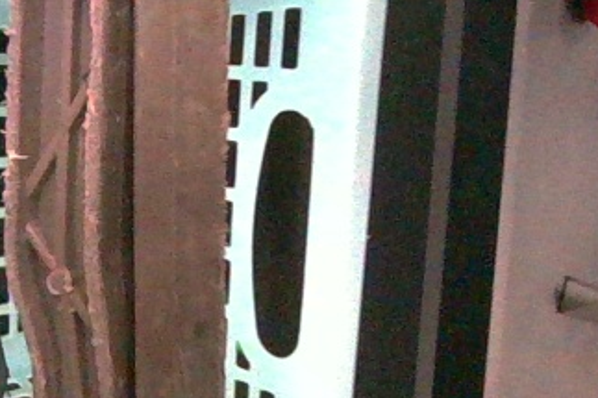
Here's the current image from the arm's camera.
Operator: Where's the brown handles at pixel x=124, y=213 relative to you, gripper frame, all three ways?
Robot: Travel 22 mm to the left, 20 mm up and 1 mm forward.
